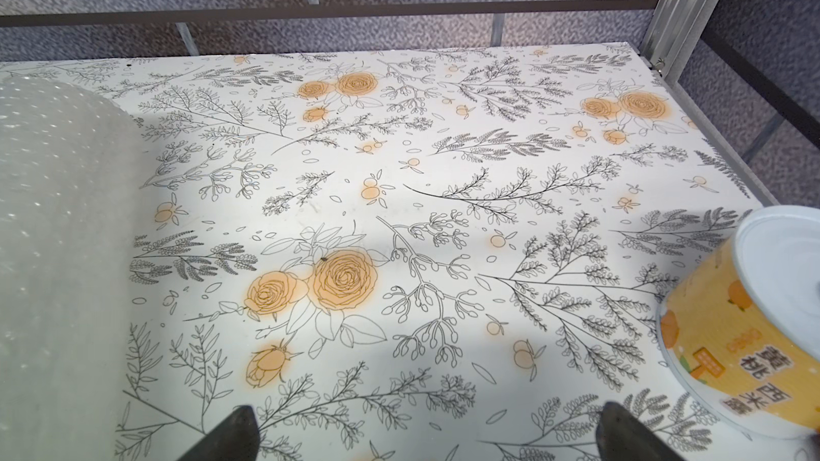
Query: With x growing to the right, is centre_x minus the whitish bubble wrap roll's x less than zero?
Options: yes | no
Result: no
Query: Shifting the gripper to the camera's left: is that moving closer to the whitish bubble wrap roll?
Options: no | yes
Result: yes
